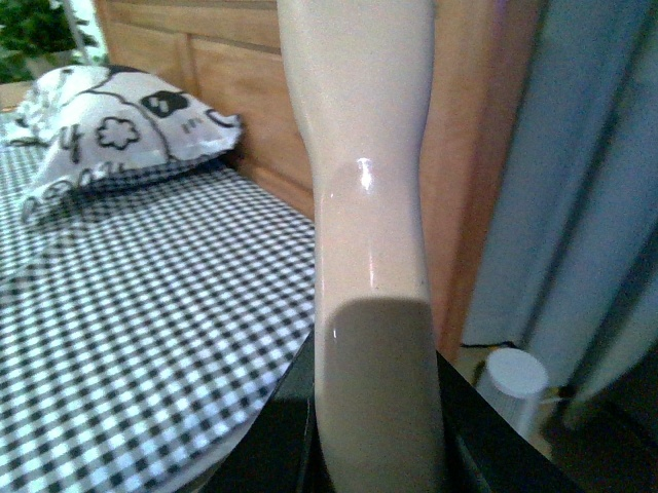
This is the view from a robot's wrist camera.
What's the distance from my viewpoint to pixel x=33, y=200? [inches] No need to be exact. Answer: 27 inches
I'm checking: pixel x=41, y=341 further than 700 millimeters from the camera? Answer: no
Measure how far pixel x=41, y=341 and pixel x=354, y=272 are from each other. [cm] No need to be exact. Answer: 52 centimeters
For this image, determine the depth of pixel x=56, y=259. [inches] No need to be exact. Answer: 24 inches
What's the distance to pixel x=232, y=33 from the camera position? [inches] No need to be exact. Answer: 27 inches
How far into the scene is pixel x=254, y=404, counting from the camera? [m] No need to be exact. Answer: 0.40 meters
